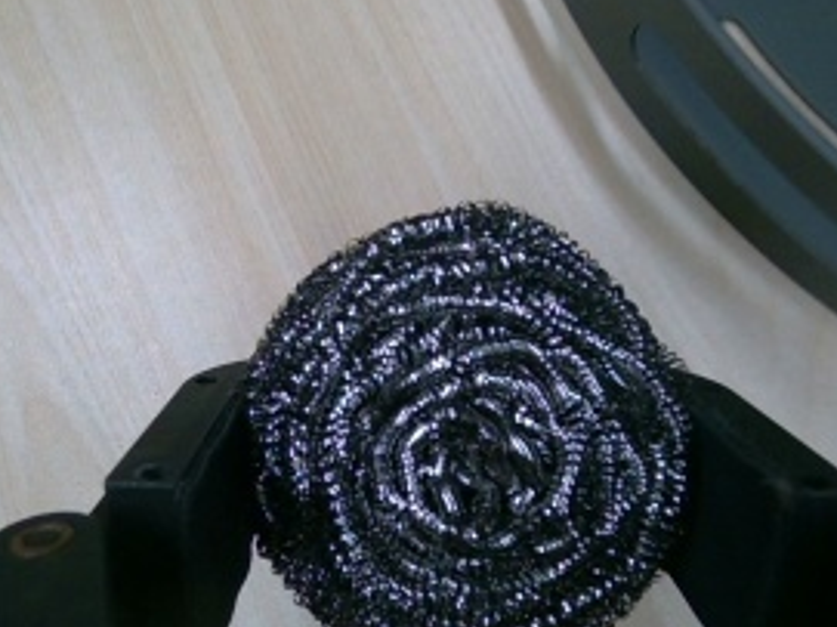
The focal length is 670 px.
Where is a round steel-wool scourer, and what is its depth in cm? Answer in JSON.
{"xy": [471, 418], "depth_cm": 6.8}
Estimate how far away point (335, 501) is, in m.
0.07
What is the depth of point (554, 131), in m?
0.17
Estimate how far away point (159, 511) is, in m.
0.06
